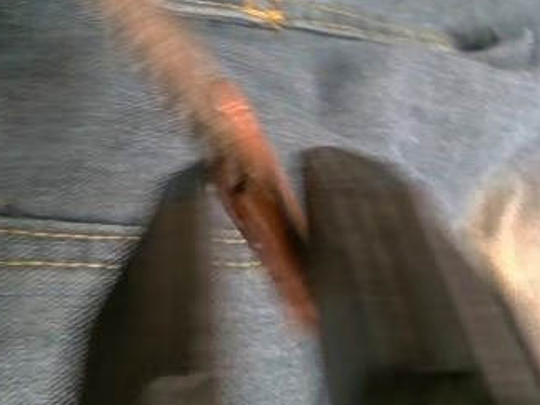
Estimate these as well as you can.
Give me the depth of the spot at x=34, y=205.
Around 12.5 cm
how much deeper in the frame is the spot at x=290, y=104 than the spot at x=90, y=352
Around 11.5 cm
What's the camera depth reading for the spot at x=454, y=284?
Around 6.9 cm
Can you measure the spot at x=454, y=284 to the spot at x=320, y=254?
Around 1.5 cm
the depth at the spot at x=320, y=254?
Around 7.5 cm
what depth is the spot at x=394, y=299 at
Around 6.8 cm
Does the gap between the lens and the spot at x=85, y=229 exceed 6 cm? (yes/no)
Yes
